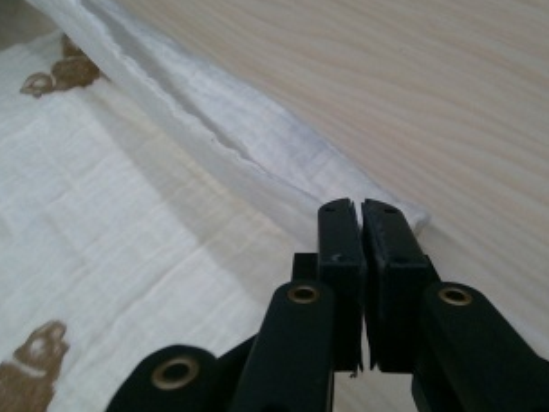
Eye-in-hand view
Out of the surface at (210, 38) and the cloth at (233, 140), closest to the camera is the cloth at (233, 140).
Of the surface at (24, 208) and the surface at (437, 347), the more distant from the viewpoint is the surface at (24, 208).
The actual distance between the surface at (401, 55) and the cloth at (233, 140) is close to 4.8 inches.
By my estimate, the surface at (295, 286) is 2.9 inches from the camera.
From the camera's viewpoint, the farther of the surface at (407, 394) and the surface at (152, 76) is the surface at (152, 76).
The surface at (295, 286) and the surface at (437, 347) are 1.0 inches apart.
The surface at (401, 55) lies at roughly 9.2 inches from the camera.
